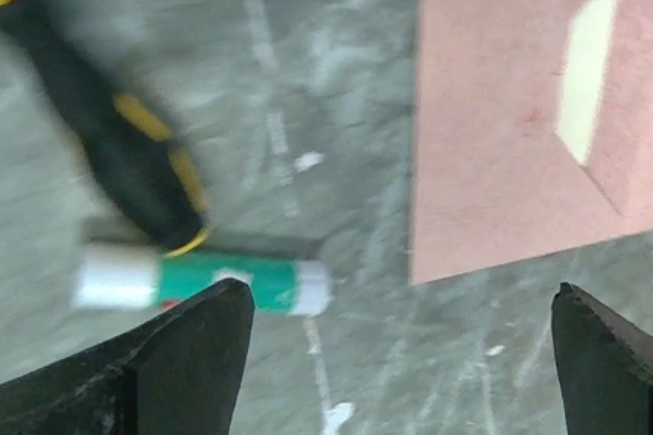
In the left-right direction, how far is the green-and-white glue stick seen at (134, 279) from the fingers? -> Left: 3.3 inches.
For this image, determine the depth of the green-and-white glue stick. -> 8.0 inches.
